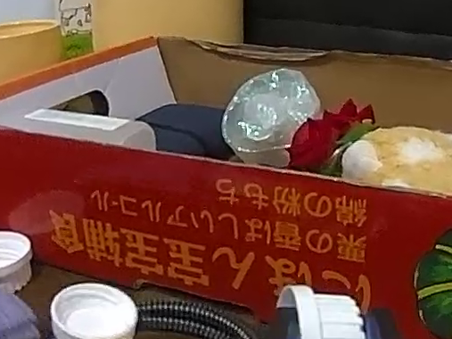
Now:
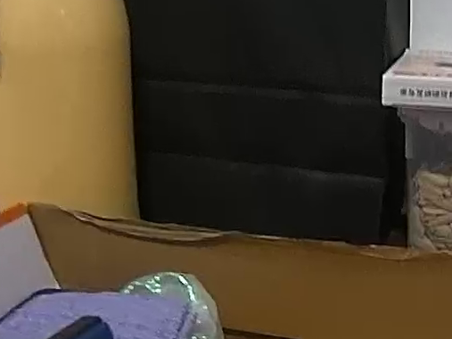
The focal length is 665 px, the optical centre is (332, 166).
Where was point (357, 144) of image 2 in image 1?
[436, 9]
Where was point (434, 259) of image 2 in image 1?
out of view
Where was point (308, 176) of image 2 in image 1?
[393, 36]
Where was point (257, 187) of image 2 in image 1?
[347, 46]
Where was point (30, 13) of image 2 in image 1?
out of view
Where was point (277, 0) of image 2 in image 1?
out of view
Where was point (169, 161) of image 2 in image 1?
[270, 26]
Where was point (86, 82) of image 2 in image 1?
out of view
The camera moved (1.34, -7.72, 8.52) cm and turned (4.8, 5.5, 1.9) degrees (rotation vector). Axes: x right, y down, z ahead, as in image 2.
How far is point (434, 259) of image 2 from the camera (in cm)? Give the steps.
In image 1: out of view, so can't triangulate
Estimated depth ≈ 34.6 cm
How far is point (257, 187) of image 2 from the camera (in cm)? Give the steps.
In image 1: (347, 46)
Lens distortion: small
Corrected for the turn = (347, 46) rotated by (-4.8, -5.5, -1.9) degrees = (280, 103)
Parallax in y = 103 - 187 = -84 px
Pixels from centre = 103 - 166 = -63 px
Depth = (focal length · move down - pixels from centre · move ahead) / parallax = (665 · (-7.72) - (-63) · 8.52) / (-84) = (-5133.8 - (-536.76)) / (-84) = -4597.04 / (-84) = 54.7 cm
